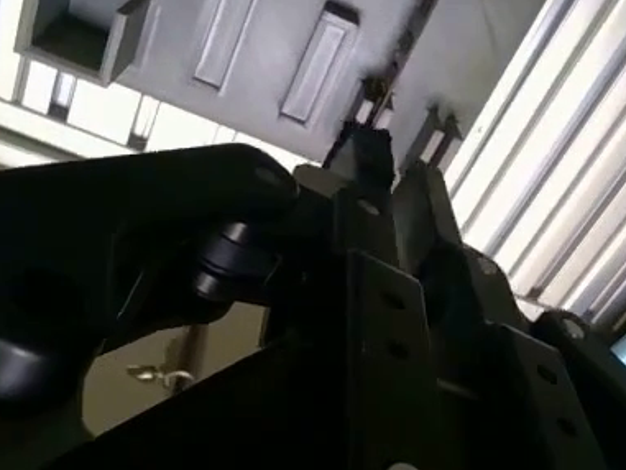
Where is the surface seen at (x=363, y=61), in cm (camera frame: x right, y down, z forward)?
(2.4, -8.0, 29.7)

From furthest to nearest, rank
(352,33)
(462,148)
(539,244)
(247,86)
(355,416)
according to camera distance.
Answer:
(539,244) > (462,148) > (247,86) > (352,33) > (355,416)

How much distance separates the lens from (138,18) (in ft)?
0.908

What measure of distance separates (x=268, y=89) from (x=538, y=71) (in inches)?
5.12

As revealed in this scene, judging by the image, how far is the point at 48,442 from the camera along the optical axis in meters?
0.068

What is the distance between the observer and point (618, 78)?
0.303m

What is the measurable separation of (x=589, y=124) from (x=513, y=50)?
61 millimetres

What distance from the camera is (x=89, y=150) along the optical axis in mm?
339

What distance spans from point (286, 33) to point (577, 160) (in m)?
0.164

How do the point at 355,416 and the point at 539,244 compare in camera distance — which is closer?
the point at 355,416

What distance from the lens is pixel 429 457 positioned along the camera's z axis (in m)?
0.068

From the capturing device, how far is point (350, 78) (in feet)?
0.988

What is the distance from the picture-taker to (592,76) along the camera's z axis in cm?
30.4

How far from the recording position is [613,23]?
0.950 feet

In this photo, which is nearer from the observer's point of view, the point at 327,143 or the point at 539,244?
the point at 327,143

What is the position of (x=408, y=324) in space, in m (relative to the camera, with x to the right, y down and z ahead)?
(0.013, 0.012, 0.087)

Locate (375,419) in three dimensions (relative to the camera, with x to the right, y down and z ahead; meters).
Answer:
(0.007, 0.019, 0.069)

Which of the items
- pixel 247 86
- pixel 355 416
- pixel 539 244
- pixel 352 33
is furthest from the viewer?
pixel 539 244

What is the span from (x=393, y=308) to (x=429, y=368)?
12 mm

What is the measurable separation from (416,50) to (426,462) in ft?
0.831

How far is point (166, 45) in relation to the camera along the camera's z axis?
0.296 metres

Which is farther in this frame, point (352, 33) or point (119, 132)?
point (119, 132)

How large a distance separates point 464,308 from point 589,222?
27.6 cm
